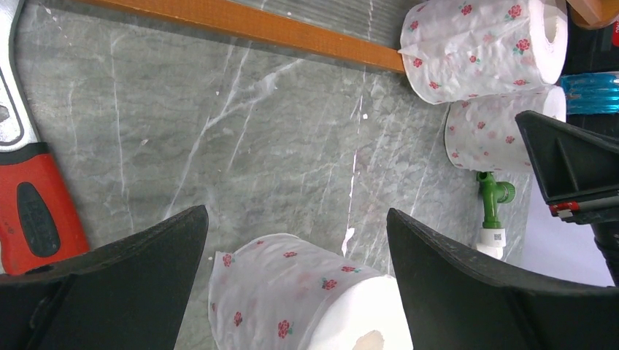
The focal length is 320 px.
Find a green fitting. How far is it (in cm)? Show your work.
Position in the image: (497, 191)
Edge pixels: (496, 181), (496, 227)
Apparent size = 227 - 181 = 46 px
True size ~ 7.6 cm
Depth = focal length * true size / apparent size = 320 * 7.6 / 46 = 52.9 cm
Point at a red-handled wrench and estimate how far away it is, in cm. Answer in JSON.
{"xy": [41, 231], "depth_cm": 16.5}
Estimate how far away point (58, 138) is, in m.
0.178
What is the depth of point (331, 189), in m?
0.316
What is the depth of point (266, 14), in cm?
22.5
